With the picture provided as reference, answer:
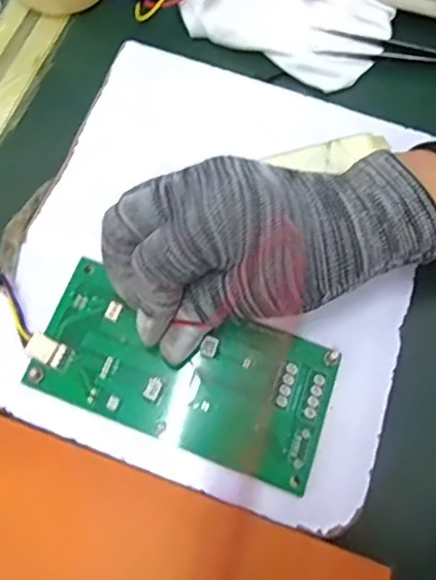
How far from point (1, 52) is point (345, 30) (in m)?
0.216

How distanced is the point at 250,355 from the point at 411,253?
0.087 meters

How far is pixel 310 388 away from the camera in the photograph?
0.292 m

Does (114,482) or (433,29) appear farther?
(433,29)

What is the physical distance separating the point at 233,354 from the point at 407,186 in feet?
0.363

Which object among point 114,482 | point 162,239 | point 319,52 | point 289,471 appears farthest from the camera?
point 319,52

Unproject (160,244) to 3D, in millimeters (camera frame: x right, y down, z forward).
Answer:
(-23, -19, 243)

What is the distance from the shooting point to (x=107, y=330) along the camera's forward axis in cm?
29.5

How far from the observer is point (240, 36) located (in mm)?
353

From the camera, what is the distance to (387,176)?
0.267 meters

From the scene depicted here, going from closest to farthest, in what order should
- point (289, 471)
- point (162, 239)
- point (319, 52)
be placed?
point (162, 239) < point (289, 471) < point (319, 52)

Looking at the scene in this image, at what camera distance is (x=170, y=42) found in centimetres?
34.5

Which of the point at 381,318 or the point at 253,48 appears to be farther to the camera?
the point at 253,48

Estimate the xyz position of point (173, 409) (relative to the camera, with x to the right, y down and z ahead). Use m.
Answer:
(-0.020, 0.053, 0.288)

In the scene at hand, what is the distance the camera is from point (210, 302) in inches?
10.68

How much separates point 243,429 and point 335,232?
101mm

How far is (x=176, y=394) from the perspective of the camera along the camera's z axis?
28.9 cm

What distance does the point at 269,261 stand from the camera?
245 millimetres

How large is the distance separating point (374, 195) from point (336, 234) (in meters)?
0.030

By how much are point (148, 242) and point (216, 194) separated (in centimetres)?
3.6

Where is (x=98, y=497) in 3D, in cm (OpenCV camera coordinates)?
(-5.7, 9.7, 30.8)

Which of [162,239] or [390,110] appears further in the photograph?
[390,110]

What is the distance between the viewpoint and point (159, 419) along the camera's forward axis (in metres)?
0.287
